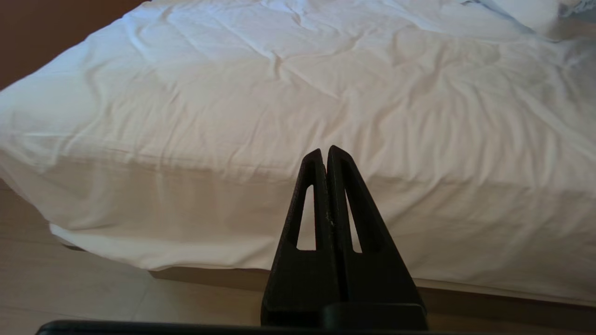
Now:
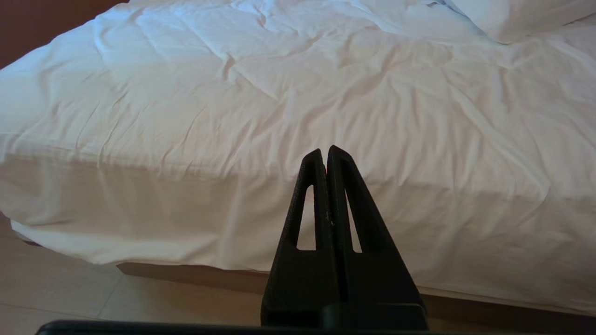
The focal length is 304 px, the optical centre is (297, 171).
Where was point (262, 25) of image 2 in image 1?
[299, 23]
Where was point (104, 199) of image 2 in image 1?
[158, 202]
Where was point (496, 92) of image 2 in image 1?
[559, 90]
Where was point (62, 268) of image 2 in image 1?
[89, 272]
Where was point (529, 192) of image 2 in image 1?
out of view
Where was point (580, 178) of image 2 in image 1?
out of view
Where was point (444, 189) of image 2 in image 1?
[526, 188]
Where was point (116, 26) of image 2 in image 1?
[149, 25]
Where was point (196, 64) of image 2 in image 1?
[243, 63]
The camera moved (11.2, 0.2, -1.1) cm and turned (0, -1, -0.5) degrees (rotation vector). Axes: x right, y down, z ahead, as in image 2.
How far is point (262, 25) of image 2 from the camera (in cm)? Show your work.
Same point in image 1: (299, 23)
Lens distortion: small
Without the rotation = (299, 23) rotated by (0, 1, 0.5) degrees = (306, 23)
Disparity in x = 306 - 262 = 44 px
Pixels from centre = 306 - 297 = 9 px
Depth = (focal length × move right - pixels from centre × move ahead) / disparity = (304 × 11.2 - 9 × (-1.1)) / 44 = (3404.8 - (-9.9)) / 44 = 3414.7 / 44 = 77.6 cm
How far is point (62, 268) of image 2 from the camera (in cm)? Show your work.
Same point in image 1: (89, 272)
Lens distortion: small
Without the rotation = (89, 272) rotated by (0, 1, 0.5) degrees = (96, 269)
Disparity in x = 96 - 62 = 34 px
Pixels from centre = 96 - 297 = -201 px
Depth = (focal length × move right - pixels from centre × move ahead) / disparity = (304 × 11.2 - (-201) × (-1.1)) / 34 = (3404.8 - 221.1) / 34 = 3183.7 / 34 = 93.6 cm
